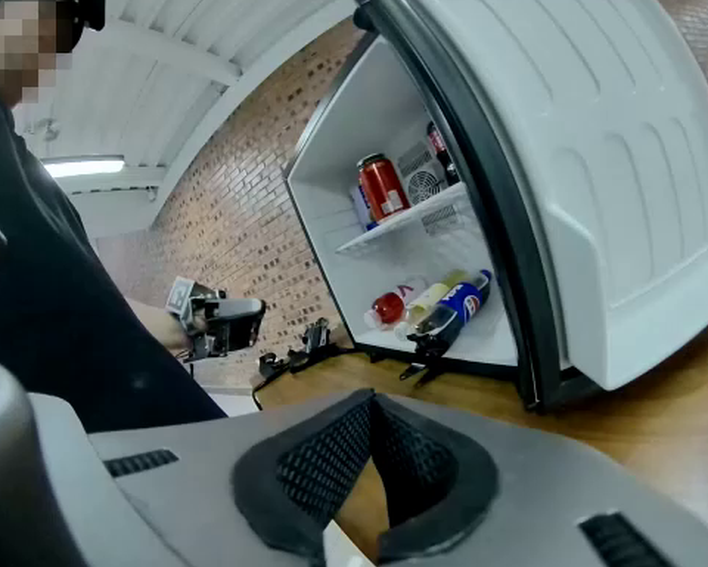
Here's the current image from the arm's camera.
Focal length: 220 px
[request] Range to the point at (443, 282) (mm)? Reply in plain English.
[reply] The range from the camera to the point at (443, 282) is 447mm.
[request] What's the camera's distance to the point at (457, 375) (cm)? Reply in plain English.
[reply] The point at (457, 375) lies at roughly 32.4cm from the camera.
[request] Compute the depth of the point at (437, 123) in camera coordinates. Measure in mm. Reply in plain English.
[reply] The distance between the lens and the point at (437, 123) is 156mm.
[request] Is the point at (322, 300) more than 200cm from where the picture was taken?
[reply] No
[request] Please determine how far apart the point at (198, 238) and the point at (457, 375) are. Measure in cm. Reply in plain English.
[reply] The direct distance between the point at (198, 238) and the point at (457, 375) works out to 255.7cm.
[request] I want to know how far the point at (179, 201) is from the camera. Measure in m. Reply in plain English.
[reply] The distance between the lens and the point at (179, 201) is 2.066m.
